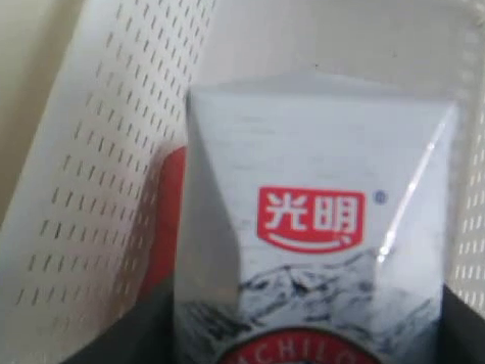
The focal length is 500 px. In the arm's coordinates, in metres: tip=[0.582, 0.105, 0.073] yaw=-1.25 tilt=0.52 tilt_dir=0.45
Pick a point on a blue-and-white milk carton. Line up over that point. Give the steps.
Blue-and-white milk carton: pixel (320, 251)
Spot straight below the gripper: (303, 311)
Offset right in the picture ≈ 0.005 m
Offset up in the picture ≈ 0.014 m
Picture right, in the arm's axes = (cos(yaw), sin(yaw)) = (cos(-1.25), sin(-1.25)) = (0.315, -0.949)
Picture up, in the arm's axes = (-sin(yaw), cos(yaw)) = (0.949, 0.315)
Move = offset right × picture right + offset up × picture up = 0.005 × (0.315, -0.949) + 0.014 × (0.949, 0.315) = (0.015, 0.000) m
Goal = tip + move = (0.582, 0.105) + (0.015, 0.000) = (0.597, 0.105) m
Length of the move = √(0.015² + 0.000²) = 0.015 m
Lined up before the move (within 0.02 m)? 0.015 < 0.02, so yes
